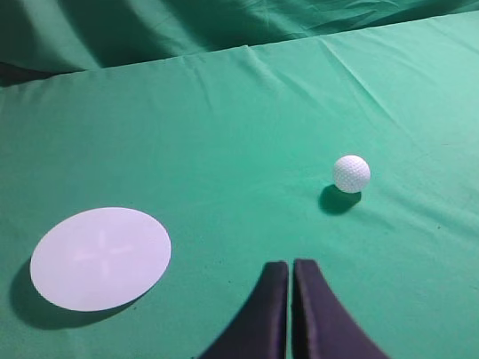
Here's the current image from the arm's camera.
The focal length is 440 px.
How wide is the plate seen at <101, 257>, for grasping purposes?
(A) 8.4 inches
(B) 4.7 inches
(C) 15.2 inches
(B) 4.7 inches
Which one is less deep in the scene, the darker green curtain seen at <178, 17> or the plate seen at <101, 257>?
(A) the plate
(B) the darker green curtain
(A) the plate
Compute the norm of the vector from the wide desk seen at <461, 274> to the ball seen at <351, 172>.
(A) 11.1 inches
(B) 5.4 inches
(B) 5.4 inches
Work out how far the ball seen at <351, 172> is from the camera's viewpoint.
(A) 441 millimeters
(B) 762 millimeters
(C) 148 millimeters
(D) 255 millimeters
(A) 441 millimeters
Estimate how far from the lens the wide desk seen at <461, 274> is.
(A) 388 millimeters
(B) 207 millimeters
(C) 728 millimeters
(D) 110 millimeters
(A) 388 millimeters
